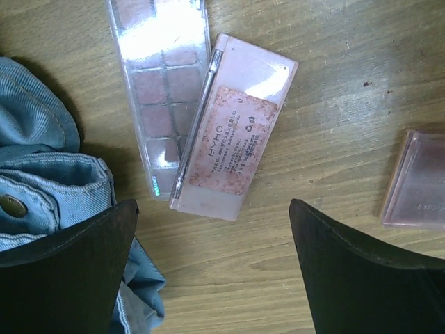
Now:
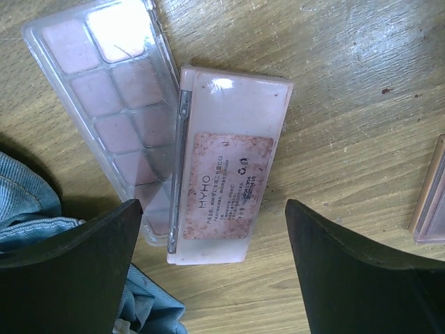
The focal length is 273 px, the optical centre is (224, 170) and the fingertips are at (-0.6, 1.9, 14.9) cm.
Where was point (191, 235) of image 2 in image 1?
[196, 181]
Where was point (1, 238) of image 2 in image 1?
[24, 162]
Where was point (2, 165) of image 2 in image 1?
[45, 97]
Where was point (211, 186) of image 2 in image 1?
[222, 136]
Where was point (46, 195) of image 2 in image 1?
[72, 134]
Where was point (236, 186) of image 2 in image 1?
[242, 141]
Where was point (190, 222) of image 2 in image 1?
[198, 168]
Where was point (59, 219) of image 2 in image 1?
[80, 155]
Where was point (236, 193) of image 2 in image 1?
[240, 147]
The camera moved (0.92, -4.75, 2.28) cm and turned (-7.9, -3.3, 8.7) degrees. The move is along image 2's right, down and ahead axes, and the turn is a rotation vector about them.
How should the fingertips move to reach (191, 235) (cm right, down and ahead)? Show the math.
Match in image 1: (196, 181)
Lens distortion: small
Without the rotation = (196, 181) rotated by (7.9, 3.3, -8.7) degrees = (211, 146)
Parallax in y = 146 - 235 = -89 px
Pixels from centre = 146 - 170 = -24 px
Depth = (focal length * move down - pixels from centre * move ahead) / parallax = (273 * (-4.75) - (-24) * 2.28) / (-89) = (-1296.75 - (-54.72)) / (-89) = -1242.03 / (-89) = 14.0 cm
Right of the camera = (x - centre x) * depth / focal length = (191 - 224) * 14.0 / 273 = -1.7 cm
Down from the camera = (y - centre y) * depth / focal length = (235 - 170) * 14.0 / 273 = 3.3 cm
Offset = (right, down, depth) - fingertips = (-1.7, 3.3, 14.0) - (-0.6, 1.9, 14.9) = (-1.1, 1.4, -0.9) cm
Would the fingertips close on that exact spot? yes
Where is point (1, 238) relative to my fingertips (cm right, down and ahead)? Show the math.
Match in image 1: (24, 162)
Lens distortion: small
Without the rotation = (24, 162) rotated by (7.9, 3.3, -8.7) degrees = (44, 154)
Parallax in y = 154 - 238 = -84 px
Pixels from centre = 154 - 170 = -16 px
Depth = (focal length * move down - pixels from centre * move ahead) / parallax = (273 * (-4.75) - (-16) * 2.28) / (-84) = (-1296.75 - (-36.48)) / (-84) = -1260.27 / (-84) = 15.0 cm
Right of the camera: about -12.4 cm
Down from the camera: about 3.8 cm
Offset = (right, down, depth) - fingertips = (-12.4, 3.8, 15.0) - (-0.6, 1.9, 14.9) = (-11.8, 1.9, 0.1) cm
Would the fingertips close on that exact spot? no
